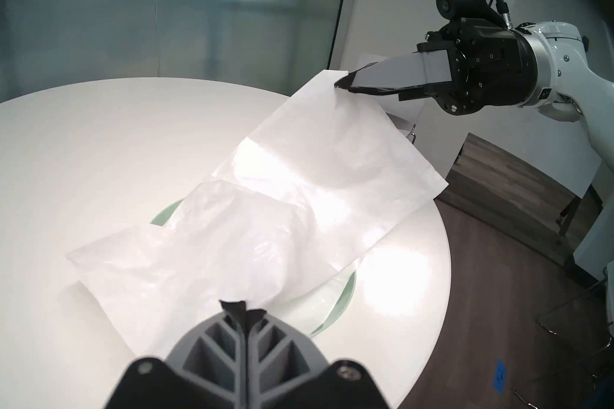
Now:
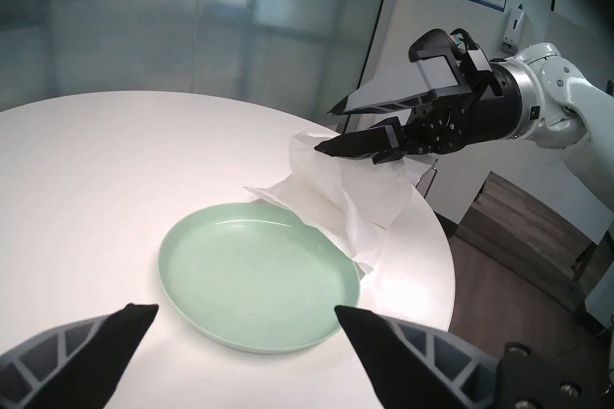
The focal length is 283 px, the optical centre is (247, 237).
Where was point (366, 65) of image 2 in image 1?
[337, 34]
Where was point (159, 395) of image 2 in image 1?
hidden
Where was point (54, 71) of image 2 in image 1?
[13, 71]
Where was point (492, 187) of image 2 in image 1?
[471, 148]
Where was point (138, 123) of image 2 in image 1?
[106, 115]
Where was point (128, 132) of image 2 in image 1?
[96, 126]
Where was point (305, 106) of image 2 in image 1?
[277, 81]
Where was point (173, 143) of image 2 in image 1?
[144, 132]
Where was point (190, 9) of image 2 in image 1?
out of view
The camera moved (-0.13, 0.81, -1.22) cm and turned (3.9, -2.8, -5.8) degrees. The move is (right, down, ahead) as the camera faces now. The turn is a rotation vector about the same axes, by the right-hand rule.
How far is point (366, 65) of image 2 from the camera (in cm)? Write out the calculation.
Match in image 1: (337, 34)
Lens distortion: too large to triangulate
Estimated depth: about 185.3 cm
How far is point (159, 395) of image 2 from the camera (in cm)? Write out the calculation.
Match in image 1: hidden, so can't triangulate
Estimated depth: about 17.8 cm
